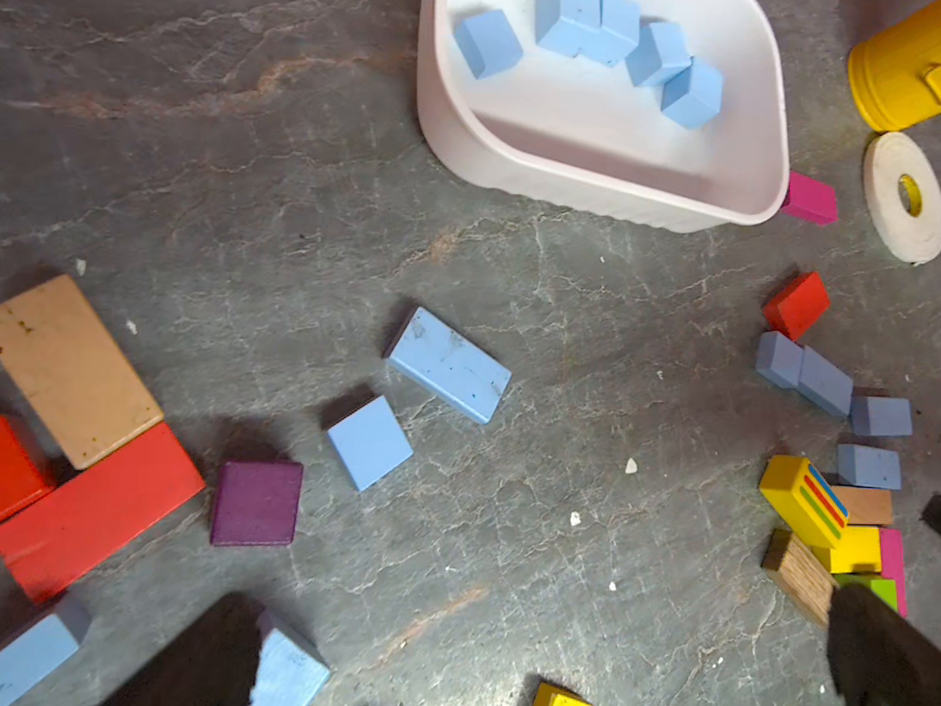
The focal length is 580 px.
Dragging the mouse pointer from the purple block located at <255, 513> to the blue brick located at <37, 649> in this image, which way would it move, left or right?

left

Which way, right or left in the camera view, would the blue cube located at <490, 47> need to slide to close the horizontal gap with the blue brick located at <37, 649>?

left

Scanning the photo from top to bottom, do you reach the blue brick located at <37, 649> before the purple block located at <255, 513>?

no

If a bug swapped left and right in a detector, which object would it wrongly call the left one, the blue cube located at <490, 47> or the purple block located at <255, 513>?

the blue cube

